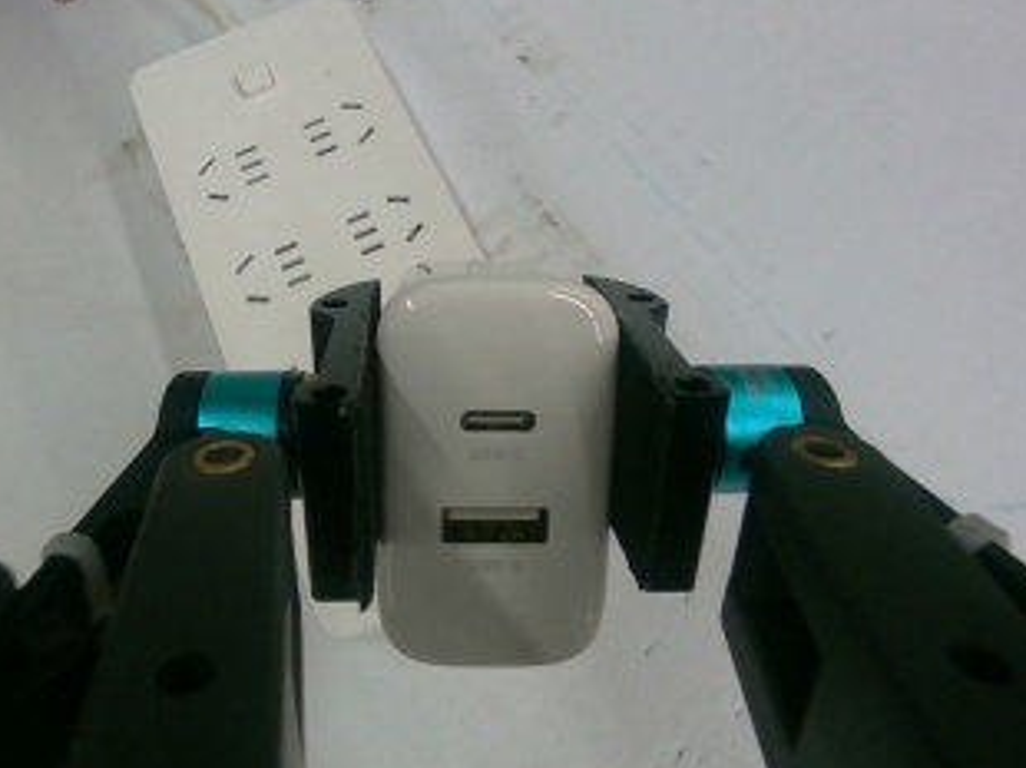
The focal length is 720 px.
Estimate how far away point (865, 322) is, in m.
0.236
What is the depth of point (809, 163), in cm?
25.8
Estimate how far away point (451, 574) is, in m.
0.098
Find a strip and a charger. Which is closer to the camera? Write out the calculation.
Strip: at (292, 167), depth ≈ 24.1 cm
Charger: at (488, 465), depth ≈ 9.2 cm
Comparison: 9.2 < 24.1
Answer: charger
